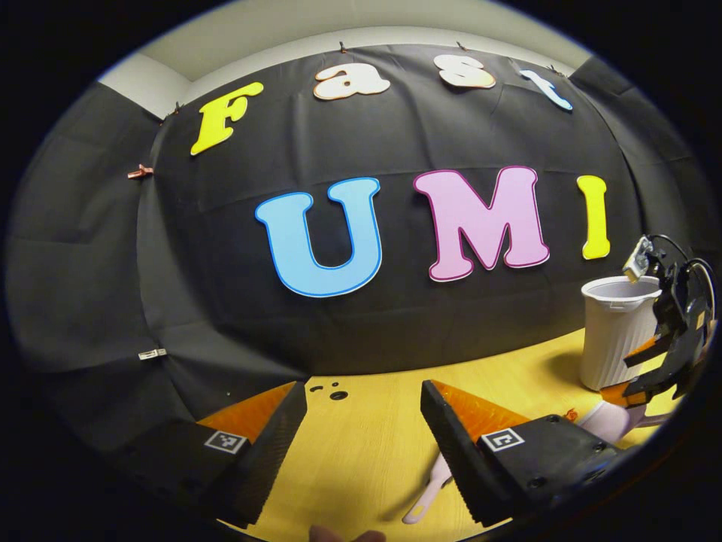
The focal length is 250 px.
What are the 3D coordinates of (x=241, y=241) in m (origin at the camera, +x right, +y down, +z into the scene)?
(-0.329, -0.094, 0.599)

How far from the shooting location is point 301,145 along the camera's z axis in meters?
0.54

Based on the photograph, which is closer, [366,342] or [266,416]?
[266,416]

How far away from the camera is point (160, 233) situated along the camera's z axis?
581 mm

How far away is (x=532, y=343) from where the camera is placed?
0.62 m

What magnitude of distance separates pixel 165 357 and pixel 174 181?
657 millimetres

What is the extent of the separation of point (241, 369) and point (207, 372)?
11.8 centimetres

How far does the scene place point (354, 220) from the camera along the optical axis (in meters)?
0.57

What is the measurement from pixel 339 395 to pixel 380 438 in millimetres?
224

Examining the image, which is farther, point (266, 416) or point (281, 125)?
point (281, 125)

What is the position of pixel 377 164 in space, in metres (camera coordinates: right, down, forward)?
(0.041, -0.300, 0.543)

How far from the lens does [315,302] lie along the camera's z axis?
2.035 feet

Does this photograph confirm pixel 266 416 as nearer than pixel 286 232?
Yes

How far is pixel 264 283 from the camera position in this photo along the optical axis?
2.027 feet

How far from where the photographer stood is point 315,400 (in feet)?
1.93

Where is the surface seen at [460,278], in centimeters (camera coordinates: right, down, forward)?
(25.5, 2.0, 57.8)

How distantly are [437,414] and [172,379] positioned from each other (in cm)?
82.9

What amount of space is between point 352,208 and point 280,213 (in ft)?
0.61

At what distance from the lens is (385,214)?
0.56 meters

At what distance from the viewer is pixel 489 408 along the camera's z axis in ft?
0.31

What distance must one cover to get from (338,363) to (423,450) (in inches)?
15.18
